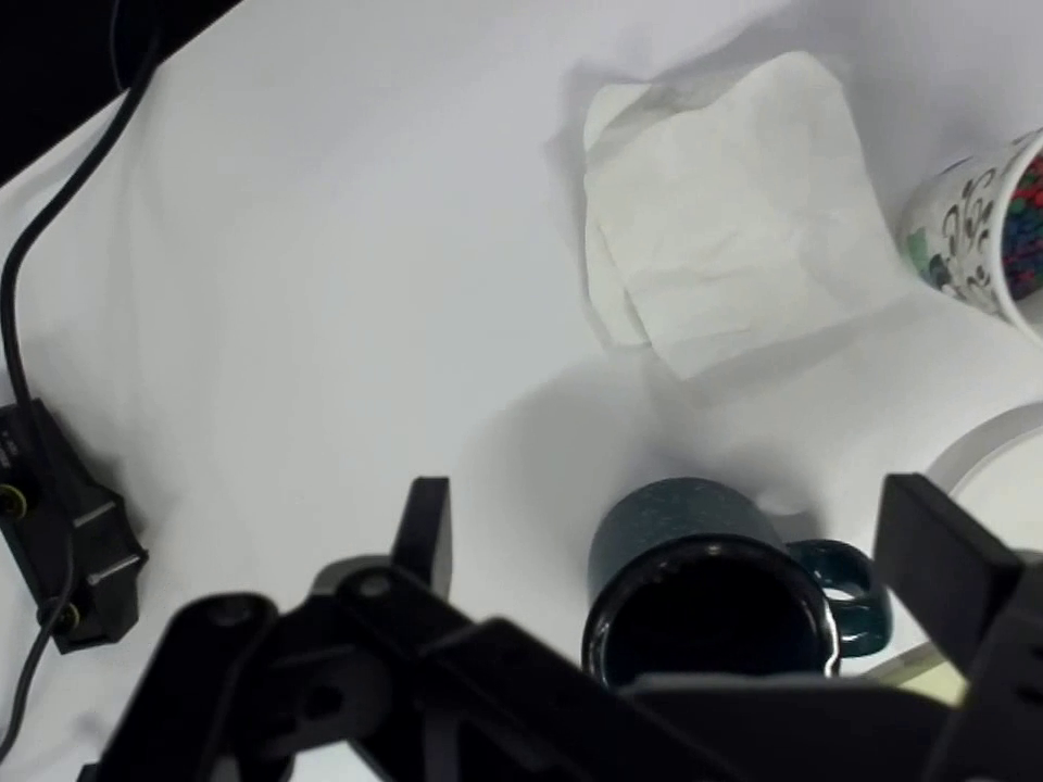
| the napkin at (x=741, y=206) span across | 12.5 cm |
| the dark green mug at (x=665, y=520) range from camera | 33.8 cm |
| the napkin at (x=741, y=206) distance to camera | 36.1 cm |
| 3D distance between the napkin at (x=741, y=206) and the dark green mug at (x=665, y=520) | 14.6 cm |
